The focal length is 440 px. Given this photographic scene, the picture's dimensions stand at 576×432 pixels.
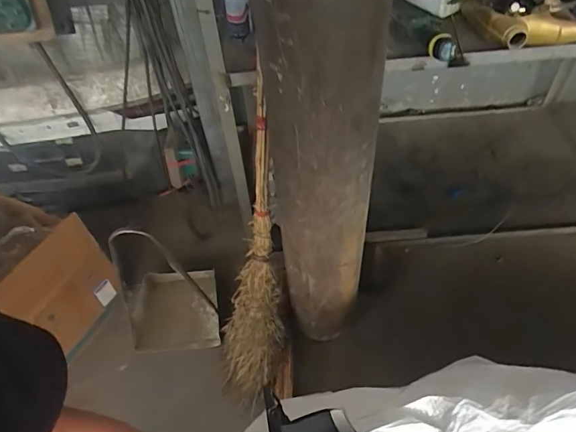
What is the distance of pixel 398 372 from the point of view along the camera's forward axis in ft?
5.411

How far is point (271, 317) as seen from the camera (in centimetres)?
133.6

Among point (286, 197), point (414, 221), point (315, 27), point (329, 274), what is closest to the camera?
point (315, 27)

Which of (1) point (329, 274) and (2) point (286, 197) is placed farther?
(1) point (329, 274)

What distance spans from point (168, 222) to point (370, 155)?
1192mm

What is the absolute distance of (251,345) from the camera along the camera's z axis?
1.358m

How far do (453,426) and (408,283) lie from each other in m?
0.777

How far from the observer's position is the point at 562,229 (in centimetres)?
165.2

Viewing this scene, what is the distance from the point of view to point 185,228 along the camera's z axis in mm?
1813

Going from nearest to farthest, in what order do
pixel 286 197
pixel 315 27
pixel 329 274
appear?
pixel 315 27, pixel 286 197, pixel 329 274

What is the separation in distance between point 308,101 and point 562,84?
1.896 meters

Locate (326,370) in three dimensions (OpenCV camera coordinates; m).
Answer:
(0.145, 0.580, 1.671)

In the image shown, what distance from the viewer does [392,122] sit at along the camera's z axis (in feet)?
6.717

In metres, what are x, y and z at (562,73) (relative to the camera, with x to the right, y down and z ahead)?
(1.271, -0.660, 2.050)

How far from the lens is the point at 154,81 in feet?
4.964

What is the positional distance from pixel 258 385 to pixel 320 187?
0.753m

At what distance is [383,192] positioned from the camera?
5.496 ft

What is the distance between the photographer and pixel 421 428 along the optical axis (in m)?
0.878

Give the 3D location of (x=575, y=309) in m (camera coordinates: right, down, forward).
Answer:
(0.983, 0.320, 1.515)

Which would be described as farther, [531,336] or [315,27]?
[531,336]

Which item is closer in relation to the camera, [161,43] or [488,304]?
[161,43]

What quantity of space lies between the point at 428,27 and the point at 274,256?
853 millimetres

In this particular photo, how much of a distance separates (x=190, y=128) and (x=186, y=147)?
7.4 cm
